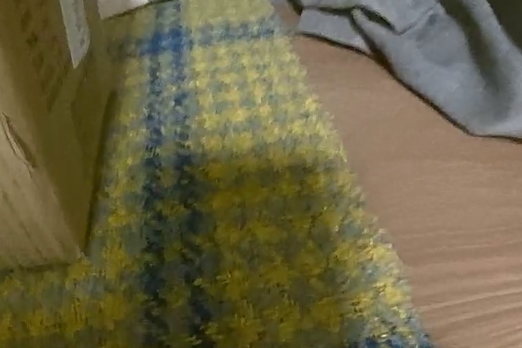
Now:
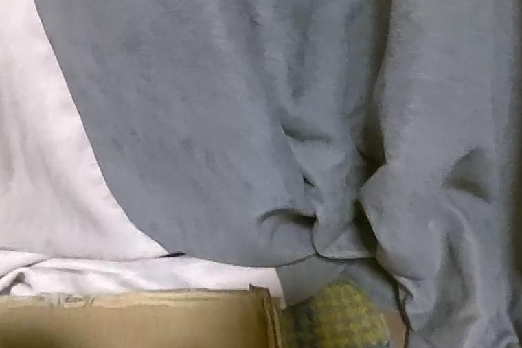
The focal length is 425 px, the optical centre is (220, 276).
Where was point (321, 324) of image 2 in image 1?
[189, 10]
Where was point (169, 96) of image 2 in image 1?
out of view
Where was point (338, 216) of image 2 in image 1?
out of view
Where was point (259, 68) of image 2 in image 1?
out of view
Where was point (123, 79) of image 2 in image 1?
out of view
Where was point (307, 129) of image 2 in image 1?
out of view
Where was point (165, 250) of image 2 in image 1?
out of view
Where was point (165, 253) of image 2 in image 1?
out of view
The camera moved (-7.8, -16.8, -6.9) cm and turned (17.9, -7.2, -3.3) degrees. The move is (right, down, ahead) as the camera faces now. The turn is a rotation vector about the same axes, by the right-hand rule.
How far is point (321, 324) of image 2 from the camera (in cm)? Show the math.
Same point in image 1: (189, 10)
Lens distortion: too large to triangulate
Depth ≈ 42.8 cm
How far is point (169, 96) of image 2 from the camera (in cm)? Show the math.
Same point in image 1: out of view, so can't triangulate
Depth ≈ 27.7 cm
